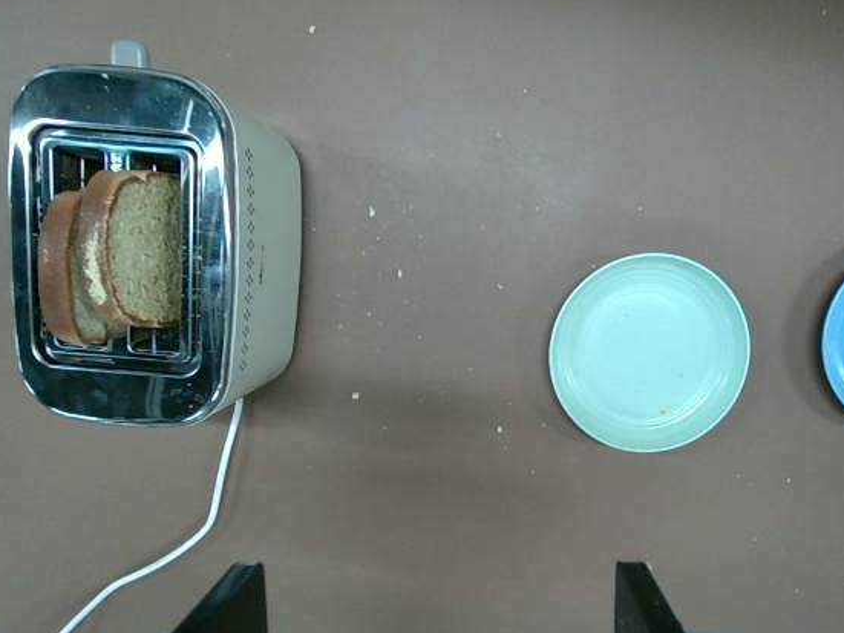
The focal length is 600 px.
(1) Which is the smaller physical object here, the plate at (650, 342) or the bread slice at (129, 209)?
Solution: the bread slice
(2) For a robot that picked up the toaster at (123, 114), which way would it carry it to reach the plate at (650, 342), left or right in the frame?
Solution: right
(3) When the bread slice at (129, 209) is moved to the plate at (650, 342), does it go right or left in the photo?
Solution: right
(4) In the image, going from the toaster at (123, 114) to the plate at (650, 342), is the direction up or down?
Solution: down
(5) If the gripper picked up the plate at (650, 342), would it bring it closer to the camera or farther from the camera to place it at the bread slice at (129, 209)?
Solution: closer
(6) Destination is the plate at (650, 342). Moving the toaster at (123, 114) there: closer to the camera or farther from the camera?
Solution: farther
